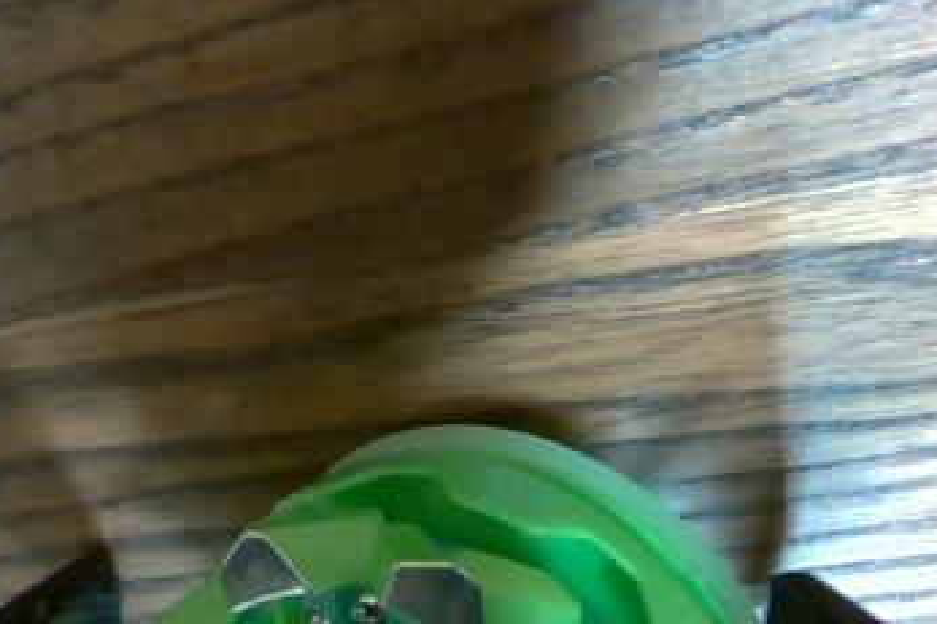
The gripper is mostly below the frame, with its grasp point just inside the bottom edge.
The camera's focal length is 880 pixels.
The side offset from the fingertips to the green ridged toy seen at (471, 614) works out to 3 mm right.
